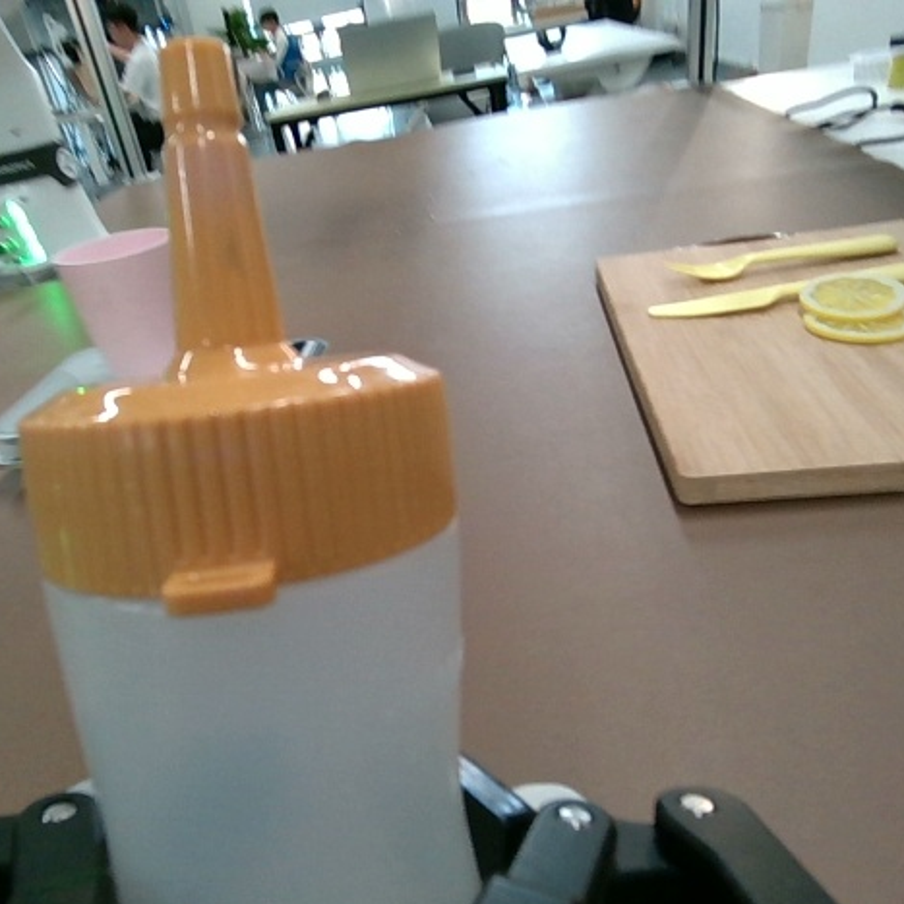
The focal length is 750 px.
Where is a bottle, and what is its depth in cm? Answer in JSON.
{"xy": [244, 523], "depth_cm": 7.6}
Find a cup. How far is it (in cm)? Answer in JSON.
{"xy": [117, 275], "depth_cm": 43.9}
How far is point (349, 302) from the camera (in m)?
0.672
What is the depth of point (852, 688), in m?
0.248
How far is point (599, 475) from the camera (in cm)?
37.8
